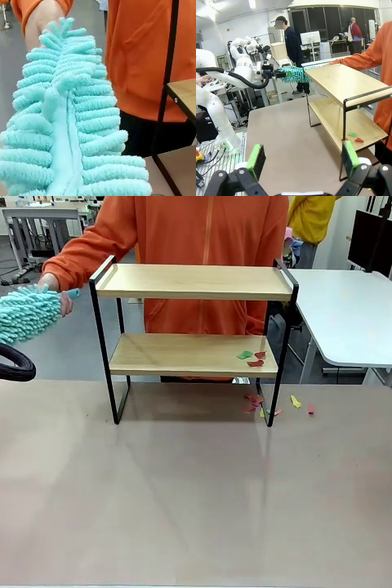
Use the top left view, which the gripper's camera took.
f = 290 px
The estimated depth of the spot at pixel (4,104) from the camera is 2136 mm.
How much farther the spot at pixel (7,84) is than the spot at pixel (177,87) from the camera: 1910 mm.
Measured from the camera, the spot at pixel (157,31) is 647 mm away.
Of the pair the spot at pixel (184,102) and the spot at pixel (128,121), the one farther out is the spot at pixel (128,121).
Along the camera's viewing axis, the spot at pixel (78,24) is 3295 mm out.
The spot at pixel (4,104) lies at a distance from the spot at pixel (7,84) of about 280 mm.
